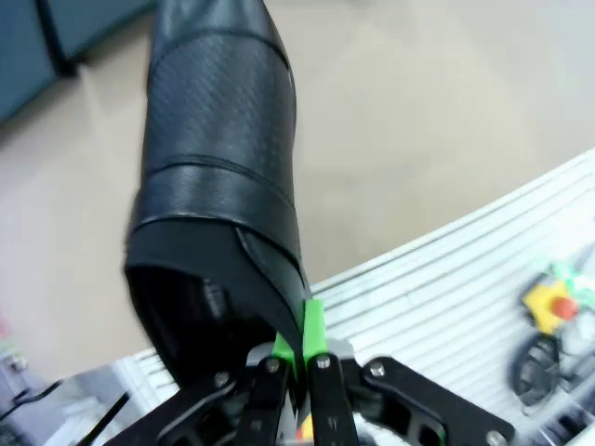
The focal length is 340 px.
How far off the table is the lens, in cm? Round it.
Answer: 50 cm.
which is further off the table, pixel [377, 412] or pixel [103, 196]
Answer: Pixel [377, 412].
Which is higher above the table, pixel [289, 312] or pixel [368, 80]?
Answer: Pixel [289, 312].
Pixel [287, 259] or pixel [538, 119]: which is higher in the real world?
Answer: Pixel [287, 259].
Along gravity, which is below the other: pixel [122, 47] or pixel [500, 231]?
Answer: Pixel [500, 231].
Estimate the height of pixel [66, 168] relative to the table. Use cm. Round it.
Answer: 14 cm.
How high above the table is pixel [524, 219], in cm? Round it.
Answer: 0 cm.
